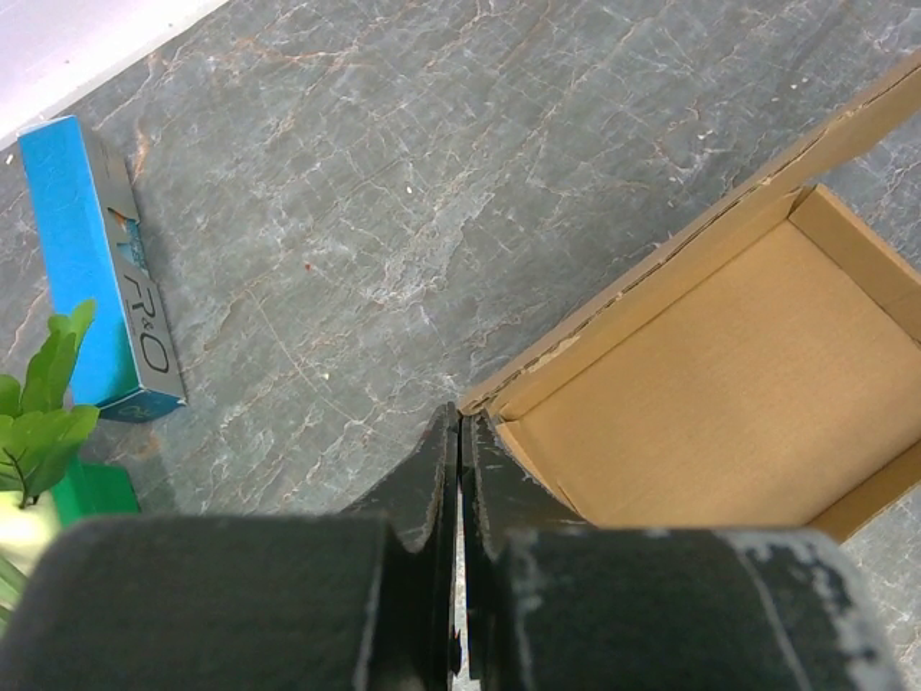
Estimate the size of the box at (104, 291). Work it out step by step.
Actual span ≈ 19.2 cm
Edge pixels: (65, 118), (134, 420)
Span in the image = √((134 − 65)² + (420 − 118)²) = 310 px
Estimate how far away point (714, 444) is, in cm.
29.0
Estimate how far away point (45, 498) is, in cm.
28.4
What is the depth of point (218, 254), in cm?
36.8
